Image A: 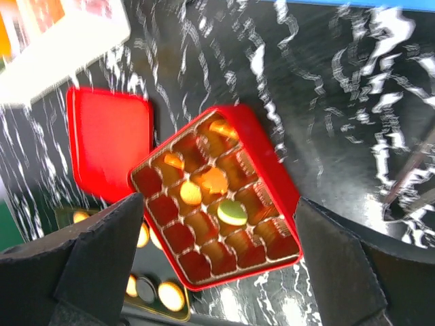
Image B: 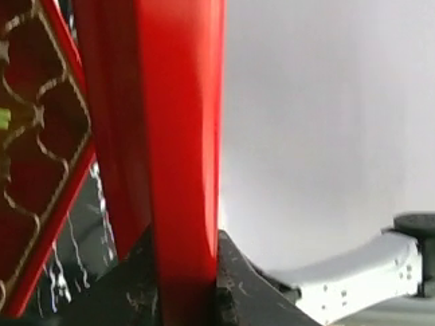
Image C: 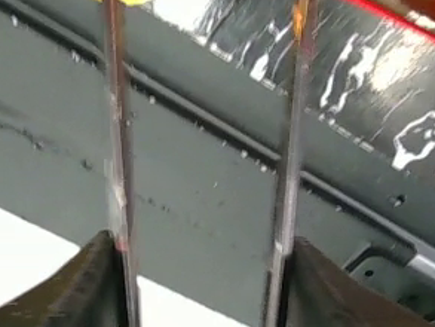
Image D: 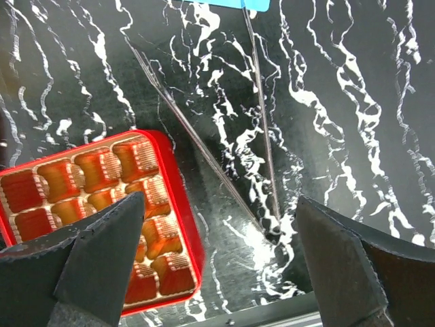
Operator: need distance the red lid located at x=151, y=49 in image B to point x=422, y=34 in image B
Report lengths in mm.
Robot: 664 mm or so.
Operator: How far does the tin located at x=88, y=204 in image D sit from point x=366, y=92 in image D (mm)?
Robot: Just about 347 mm.
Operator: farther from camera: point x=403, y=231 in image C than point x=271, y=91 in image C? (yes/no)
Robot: Yes
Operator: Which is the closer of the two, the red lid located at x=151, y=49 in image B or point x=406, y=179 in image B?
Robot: The red lid located at x=151, y=49 in image B, I think.
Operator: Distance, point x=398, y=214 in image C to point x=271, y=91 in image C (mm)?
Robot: Roughly 128 mm in a straight line.
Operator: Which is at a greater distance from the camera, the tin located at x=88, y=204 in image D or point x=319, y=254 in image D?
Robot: That would be the tin located at x=88, y=204 in image D.
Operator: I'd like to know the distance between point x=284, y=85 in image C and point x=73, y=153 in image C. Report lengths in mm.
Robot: Best guess: 130 mm.
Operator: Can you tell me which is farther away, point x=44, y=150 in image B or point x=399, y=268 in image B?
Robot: Probably point x=399, y=268 in image B.
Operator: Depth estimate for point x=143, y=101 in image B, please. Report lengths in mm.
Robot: About 74 mm from the camera.
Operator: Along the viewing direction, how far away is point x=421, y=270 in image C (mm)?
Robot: Looks like 393 mm.
